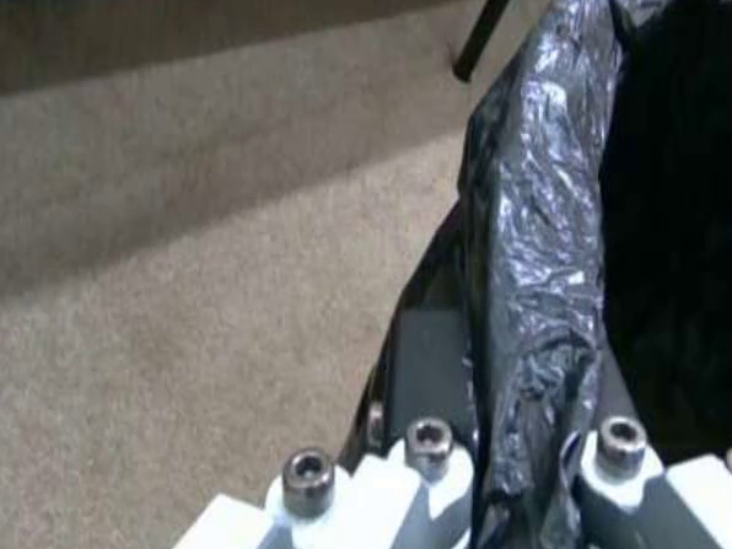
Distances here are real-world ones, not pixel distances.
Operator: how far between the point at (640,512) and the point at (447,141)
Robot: 66.8 cm
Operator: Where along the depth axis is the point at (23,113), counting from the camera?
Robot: 50.8 cm
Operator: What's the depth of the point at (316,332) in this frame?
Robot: 54.0 cm
